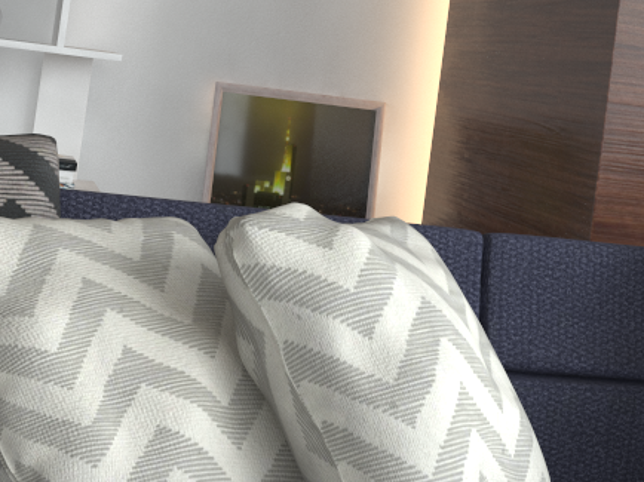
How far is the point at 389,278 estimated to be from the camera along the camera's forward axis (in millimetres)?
1328

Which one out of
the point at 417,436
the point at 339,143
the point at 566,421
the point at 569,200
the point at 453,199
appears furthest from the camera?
the point at 339,143

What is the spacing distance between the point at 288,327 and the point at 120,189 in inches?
96.9

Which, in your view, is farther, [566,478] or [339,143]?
[339,143]

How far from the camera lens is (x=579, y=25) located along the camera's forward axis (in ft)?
9.37

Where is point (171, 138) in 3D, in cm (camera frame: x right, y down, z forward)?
(-42, -28, 367)

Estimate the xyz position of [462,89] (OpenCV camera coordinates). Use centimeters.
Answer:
(38, -41, 353)

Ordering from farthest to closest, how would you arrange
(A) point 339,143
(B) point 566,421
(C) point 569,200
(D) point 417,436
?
(A) point 339,143
(C) point 569,200
(B) point 566,421
(D) point 417,436

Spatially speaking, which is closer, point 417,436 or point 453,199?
point 417,436

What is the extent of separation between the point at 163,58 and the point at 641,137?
4.75 feet

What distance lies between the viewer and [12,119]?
355 centimetres

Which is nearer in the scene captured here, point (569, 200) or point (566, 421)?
point (566, 421)

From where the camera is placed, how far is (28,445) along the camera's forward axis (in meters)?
1.14

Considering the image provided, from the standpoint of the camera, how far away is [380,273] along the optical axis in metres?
1.32

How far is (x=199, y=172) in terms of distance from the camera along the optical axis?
12.2 feet

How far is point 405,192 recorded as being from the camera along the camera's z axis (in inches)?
152

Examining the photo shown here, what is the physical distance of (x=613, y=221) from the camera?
2.76 metres

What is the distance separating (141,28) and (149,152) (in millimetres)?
343

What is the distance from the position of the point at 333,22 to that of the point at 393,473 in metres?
2.63

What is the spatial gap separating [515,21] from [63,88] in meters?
1.23

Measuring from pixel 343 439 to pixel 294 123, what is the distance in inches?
100

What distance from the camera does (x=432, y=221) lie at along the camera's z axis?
3.67 m

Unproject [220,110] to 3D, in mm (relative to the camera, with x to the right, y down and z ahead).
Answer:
(-285, -363, 3674)
